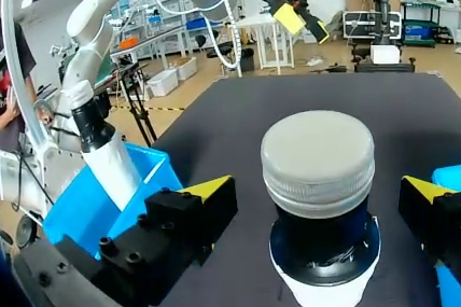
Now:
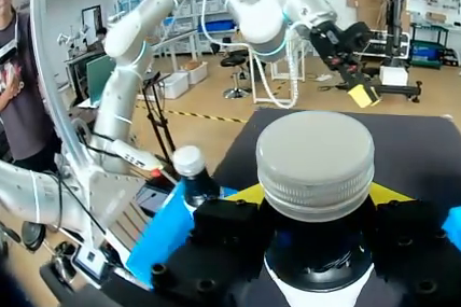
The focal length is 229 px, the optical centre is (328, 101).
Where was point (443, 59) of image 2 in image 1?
[437, 38]
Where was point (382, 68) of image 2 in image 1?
[373, 47]
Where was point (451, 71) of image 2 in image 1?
[447, 49]
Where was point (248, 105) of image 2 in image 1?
hidden
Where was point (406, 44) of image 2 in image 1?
[398, 24]
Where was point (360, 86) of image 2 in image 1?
[290, 7]
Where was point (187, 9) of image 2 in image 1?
[175, 8]
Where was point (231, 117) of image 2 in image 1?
hidden
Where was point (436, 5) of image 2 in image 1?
out of view
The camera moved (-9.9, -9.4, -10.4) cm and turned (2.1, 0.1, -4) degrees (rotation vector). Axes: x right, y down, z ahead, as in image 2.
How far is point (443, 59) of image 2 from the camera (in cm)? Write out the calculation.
In image 1: (437, 38)
Lens distortion: too large to triangulate
Depth ≈ 400.5 cm
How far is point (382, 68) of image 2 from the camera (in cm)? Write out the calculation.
In image 1: (373, 47)
Lens distortion: small
With the camera's turn undone = (373, 47) rotated by (-2.1, -0.1, 4) degrees = (376, 59)
Disparity in y = 59 − 68 = -9 px, too small to triangulate
Depth ≈ 260.7 cm
